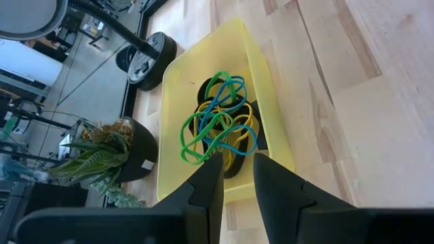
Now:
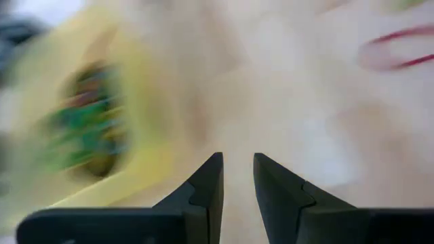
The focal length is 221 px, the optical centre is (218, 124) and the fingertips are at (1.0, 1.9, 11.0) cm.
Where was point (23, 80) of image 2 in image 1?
[170, 85]
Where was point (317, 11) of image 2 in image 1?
out of view
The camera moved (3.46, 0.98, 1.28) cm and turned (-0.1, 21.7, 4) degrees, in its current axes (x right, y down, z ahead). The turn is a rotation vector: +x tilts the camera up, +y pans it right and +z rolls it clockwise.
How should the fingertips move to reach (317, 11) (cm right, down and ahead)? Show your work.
Match in image 1: out of view, so can't triangulate
Depth ~ 20.3 cm
Right of the camera ~ 9.2 cm
Down from the camera ~ -10.5 cm
From the fingertips = (right, down, depth) - fingertips = (9.2, -10.5, 20.3) - (1.0, 1.9, 11.0) = (8.2, -12.4, 9.3) cm
Between the fingers? no
